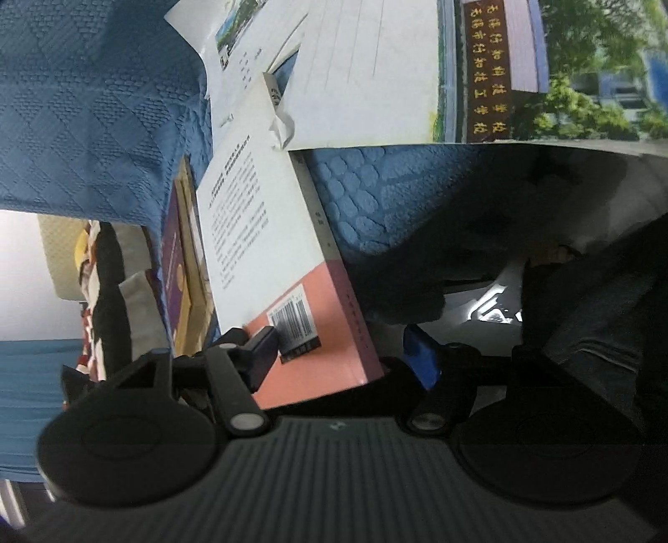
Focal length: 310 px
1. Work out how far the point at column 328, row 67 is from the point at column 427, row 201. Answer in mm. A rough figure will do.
Approximately 89 millimeters
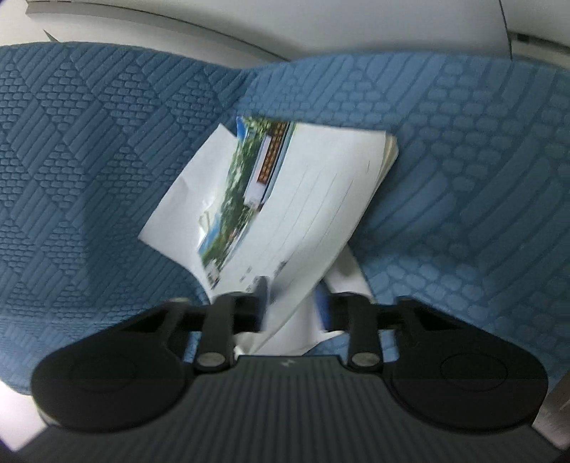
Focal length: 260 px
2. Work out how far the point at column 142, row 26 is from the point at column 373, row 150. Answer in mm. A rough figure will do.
Approximately 347 millimeters
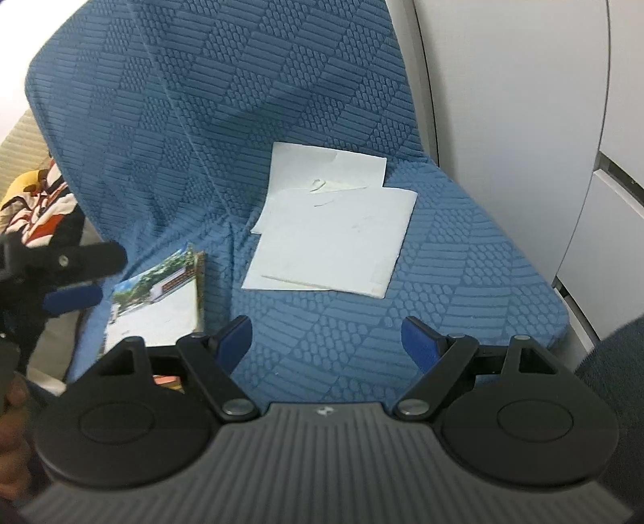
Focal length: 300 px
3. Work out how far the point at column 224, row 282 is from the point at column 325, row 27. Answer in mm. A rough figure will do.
Approximately 392 millimeters
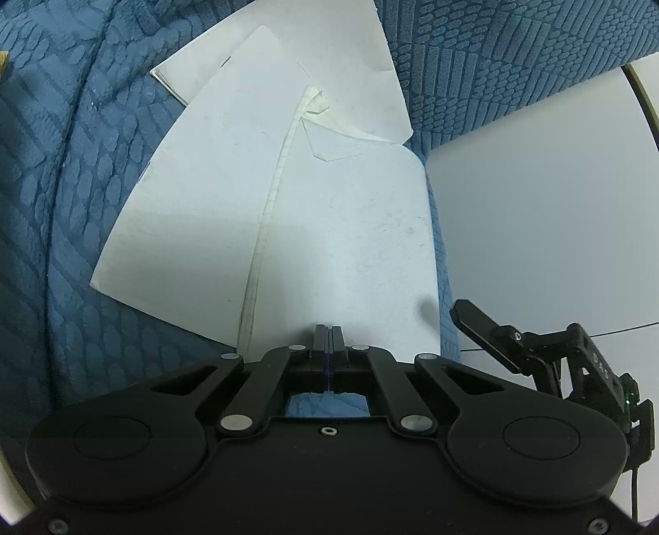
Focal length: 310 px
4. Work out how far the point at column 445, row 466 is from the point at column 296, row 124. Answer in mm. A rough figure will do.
Approximately 203 millimeters
